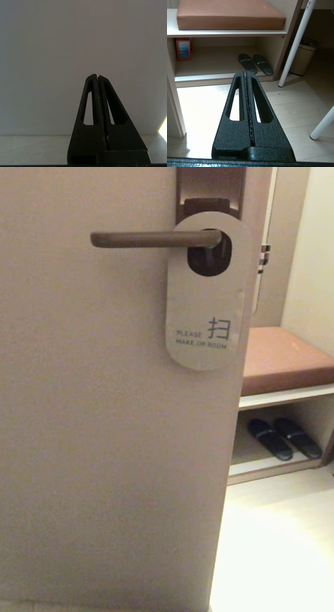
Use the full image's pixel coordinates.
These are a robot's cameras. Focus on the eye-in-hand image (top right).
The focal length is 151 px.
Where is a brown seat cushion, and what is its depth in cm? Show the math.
Location: (229, 13)
Edge pixels: (176, 15), (283, 15)
Size in the image = 283 − 176 = 107 px
Physical size ≈ 68.4 cm
Depth = focal length × physical size / size in the image = 151 × 68.4 / 107 = 96.5 cm
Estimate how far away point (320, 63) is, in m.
1.513
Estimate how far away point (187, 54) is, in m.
1.242
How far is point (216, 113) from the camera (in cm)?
100.0
